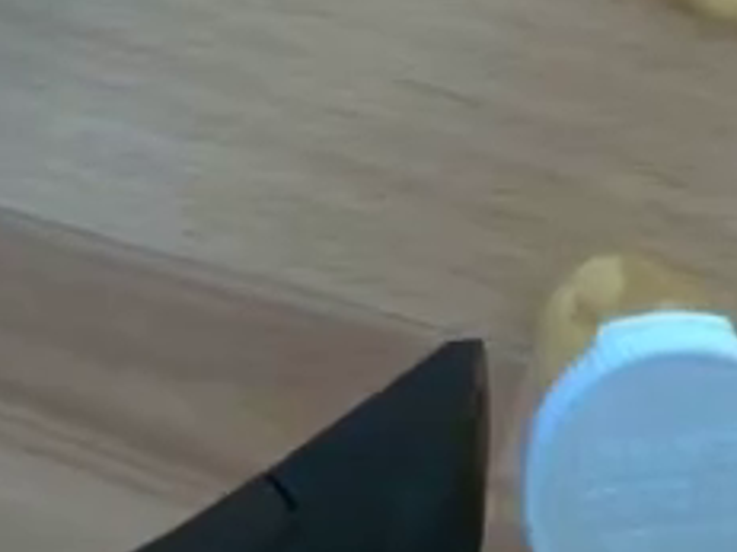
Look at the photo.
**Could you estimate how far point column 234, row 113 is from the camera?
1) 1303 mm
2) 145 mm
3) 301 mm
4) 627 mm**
2

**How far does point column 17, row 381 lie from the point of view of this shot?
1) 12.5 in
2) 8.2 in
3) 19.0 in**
1

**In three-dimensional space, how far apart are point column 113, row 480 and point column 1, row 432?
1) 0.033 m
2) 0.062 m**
1

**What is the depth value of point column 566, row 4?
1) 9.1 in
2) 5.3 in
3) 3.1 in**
2

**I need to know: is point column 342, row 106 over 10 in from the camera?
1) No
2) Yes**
1

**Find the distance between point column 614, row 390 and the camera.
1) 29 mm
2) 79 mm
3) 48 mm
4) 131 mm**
2

